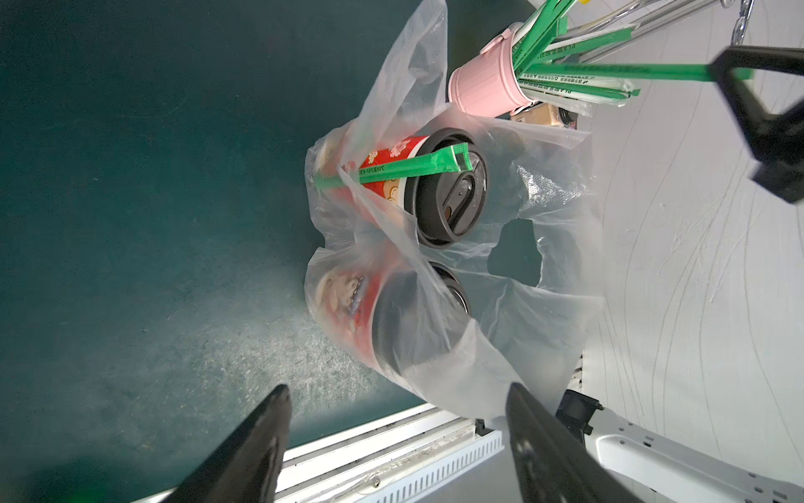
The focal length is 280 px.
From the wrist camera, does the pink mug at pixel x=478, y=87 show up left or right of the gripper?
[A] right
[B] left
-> [A] right
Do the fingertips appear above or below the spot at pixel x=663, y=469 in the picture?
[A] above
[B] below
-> [A] above
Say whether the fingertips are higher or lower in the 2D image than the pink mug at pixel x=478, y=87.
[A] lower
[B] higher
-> [A] lower
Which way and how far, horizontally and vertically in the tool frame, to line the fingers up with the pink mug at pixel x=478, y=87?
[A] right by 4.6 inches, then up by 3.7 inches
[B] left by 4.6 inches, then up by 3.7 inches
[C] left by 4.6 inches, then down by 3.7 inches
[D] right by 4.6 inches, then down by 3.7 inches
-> [A] right by 4.6 inches, then up by 3.7 inches
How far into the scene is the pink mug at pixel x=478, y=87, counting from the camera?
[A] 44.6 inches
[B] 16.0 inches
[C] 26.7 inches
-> [B] 16.0 inches
